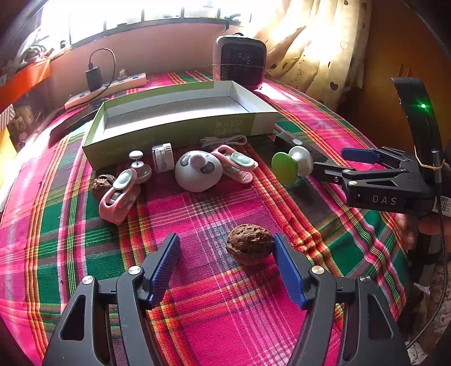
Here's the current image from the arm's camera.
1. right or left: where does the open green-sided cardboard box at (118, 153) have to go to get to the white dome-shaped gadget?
right
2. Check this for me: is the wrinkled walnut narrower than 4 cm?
Yes
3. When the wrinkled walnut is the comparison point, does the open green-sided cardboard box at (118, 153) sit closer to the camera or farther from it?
farther
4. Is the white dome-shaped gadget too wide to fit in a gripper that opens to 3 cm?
Yes
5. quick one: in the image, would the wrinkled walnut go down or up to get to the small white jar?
up
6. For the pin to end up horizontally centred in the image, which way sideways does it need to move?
right
